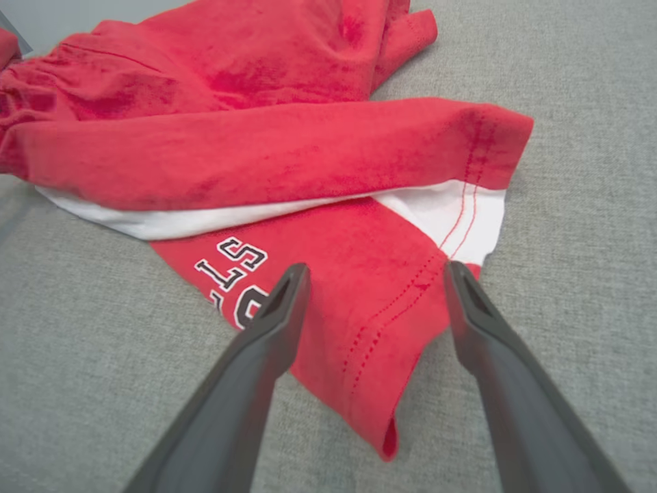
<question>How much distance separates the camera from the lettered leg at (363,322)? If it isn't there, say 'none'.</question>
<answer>10.5 centimetres</answer>
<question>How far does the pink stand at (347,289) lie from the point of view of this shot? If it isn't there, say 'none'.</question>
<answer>none</answer>
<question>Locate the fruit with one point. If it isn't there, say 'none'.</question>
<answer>none</answer>
